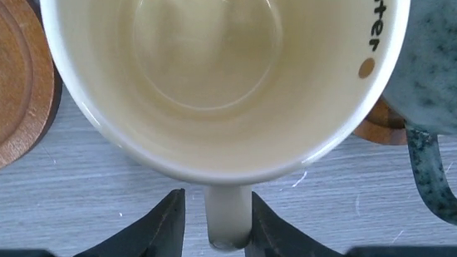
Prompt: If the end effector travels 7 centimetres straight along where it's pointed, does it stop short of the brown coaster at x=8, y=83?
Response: No.

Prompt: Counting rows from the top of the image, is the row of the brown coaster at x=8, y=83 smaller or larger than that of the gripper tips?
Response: Smaller.

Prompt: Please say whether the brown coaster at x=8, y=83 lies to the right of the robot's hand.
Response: No.

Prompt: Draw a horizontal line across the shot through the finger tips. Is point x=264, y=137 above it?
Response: Yes.

